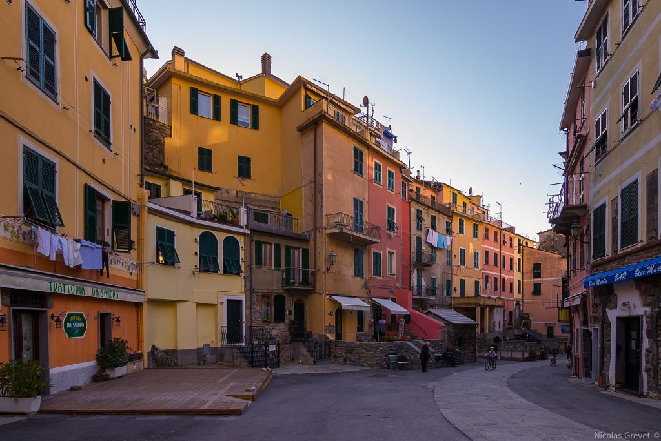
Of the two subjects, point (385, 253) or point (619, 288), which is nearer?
point (619, 288)

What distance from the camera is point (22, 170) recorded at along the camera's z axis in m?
11.3

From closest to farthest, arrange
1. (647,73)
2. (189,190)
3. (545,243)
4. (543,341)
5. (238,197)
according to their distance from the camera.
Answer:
1. (647,73)
2. (189,190)
3. (238,197)
4. (543,341)
5. (545,243)

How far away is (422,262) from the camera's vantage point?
4147 cm

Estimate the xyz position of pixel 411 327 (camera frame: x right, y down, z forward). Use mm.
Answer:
(5837, 7721, 36188)

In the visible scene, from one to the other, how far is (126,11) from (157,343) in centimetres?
1270

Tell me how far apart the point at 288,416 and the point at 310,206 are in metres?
19.6

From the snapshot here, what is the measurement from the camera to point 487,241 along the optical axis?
56562mm

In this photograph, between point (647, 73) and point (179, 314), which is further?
point (179, 314)

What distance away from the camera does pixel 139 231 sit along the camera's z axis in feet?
61.9

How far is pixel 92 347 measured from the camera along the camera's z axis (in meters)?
15.2

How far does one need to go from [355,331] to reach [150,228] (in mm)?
16407

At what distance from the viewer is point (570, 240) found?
27.9m

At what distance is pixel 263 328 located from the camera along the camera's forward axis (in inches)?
984

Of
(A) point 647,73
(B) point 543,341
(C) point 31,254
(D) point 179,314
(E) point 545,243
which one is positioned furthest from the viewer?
(E) point 545,243

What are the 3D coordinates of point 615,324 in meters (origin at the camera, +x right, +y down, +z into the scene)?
(9.40, 3.43, 16.56)

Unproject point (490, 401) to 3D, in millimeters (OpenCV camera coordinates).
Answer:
(4516, 5108, 14195)

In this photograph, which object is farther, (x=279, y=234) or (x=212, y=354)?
(x=279, y=234)

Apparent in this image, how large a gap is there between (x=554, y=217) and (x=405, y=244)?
1643 centimetres

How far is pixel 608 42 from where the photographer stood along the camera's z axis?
60.3ft

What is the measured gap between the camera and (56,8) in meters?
13.1

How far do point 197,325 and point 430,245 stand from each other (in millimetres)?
27102

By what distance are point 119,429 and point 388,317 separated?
28108mm
